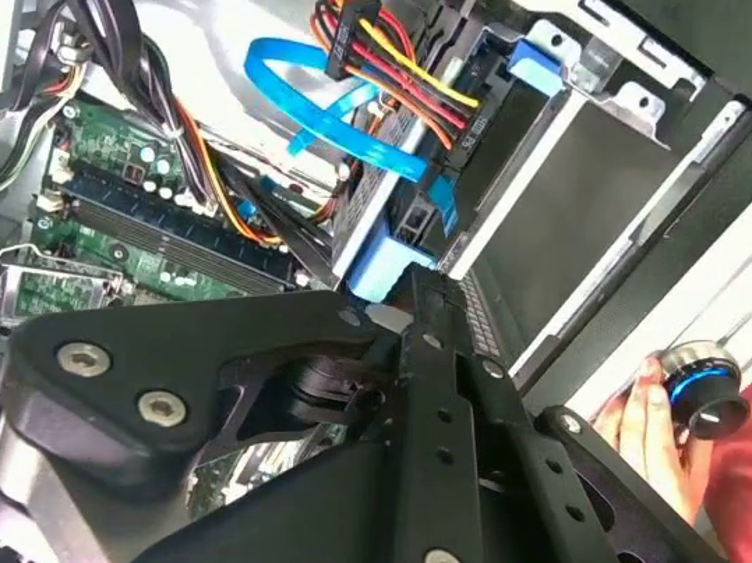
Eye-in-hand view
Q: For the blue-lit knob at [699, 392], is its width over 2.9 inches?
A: No
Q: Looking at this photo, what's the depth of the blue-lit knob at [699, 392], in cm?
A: Approx. 41.6 centimetres
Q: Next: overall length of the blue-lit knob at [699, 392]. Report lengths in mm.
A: Approx. 76 millimetres
